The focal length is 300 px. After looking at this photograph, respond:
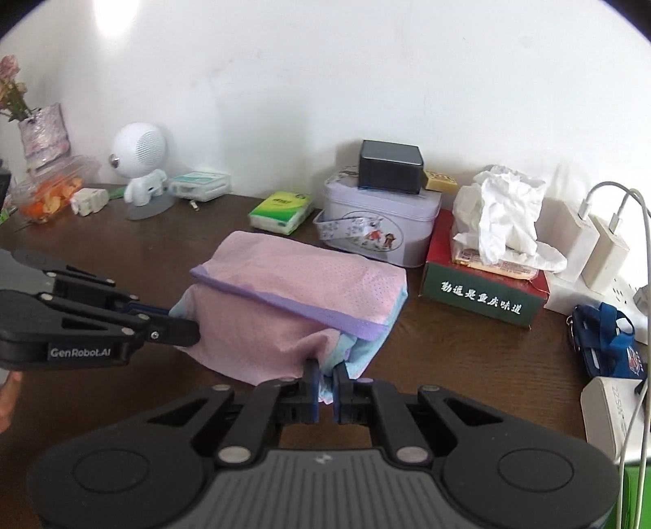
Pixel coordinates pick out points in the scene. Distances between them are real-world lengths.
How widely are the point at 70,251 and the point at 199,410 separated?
1.297 ft

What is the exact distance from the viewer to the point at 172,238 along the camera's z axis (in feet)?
1.001

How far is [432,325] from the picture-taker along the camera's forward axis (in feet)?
0.708

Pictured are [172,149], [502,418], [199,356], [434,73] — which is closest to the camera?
[502,418]

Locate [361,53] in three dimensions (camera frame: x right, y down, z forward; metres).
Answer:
(0.032, -0.230, 0.220)

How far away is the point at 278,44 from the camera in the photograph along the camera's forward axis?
239mm

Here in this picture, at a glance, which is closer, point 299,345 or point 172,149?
point 299,345

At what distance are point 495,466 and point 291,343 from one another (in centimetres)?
12.6

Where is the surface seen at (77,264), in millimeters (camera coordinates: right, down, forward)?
(-307, -38, 278)

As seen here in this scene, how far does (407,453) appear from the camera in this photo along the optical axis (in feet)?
0.181

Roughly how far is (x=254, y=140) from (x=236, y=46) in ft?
0.417

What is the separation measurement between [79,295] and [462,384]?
240 mm

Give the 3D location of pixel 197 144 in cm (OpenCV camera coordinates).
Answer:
(-18.4, -21.3, 36.4)

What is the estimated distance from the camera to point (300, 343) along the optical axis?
6.08 inches

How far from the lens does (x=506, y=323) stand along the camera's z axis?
0.214 m

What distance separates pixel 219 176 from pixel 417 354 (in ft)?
1.095

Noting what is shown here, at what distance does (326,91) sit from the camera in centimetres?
26.0

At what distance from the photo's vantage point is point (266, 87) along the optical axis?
278mm

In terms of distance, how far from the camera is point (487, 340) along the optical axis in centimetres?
20.3

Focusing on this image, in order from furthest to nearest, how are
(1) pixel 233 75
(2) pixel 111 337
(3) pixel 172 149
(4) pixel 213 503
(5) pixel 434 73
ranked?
(3) pixel 172 149
(1) pixel 233 75
(5) pixel 434 73
(2) pixel 111 337
(4) pixel 213 503

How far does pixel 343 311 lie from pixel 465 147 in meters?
0.210

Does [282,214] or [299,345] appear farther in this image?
[282,214]

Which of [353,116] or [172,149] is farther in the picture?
[172,149]
